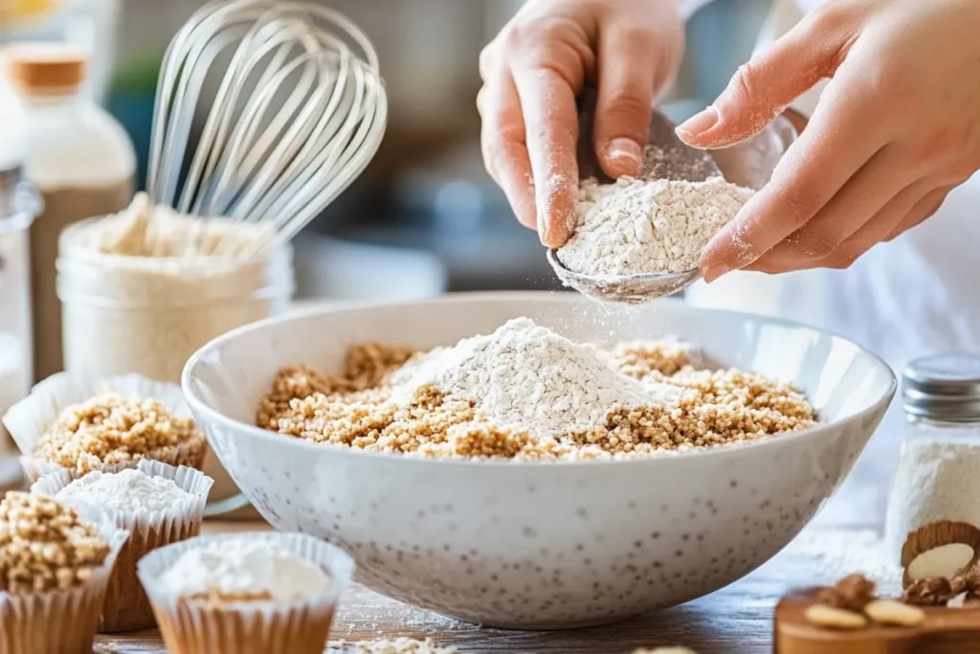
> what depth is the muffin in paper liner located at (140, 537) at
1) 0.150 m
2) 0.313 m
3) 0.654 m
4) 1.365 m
3
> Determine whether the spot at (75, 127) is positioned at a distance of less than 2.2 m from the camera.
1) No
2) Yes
2
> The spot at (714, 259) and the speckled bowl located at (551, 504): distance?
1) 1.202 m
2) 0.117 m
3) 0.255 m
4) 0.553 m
2
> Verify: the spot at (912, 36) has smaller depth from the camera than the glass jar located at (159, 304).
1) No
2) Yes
2
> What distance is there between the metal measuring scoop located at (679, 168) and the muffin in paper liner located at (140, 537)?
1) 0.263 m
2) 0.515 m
1
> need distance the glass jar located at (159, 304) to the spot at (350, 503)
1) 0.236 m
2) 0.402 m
1
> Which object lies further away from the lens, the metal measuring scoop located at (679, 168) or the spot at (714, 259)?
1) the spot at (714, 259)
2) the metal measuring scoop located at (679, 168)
2
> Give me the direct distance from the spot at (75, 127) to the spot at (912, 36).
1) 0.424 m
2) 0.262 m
1
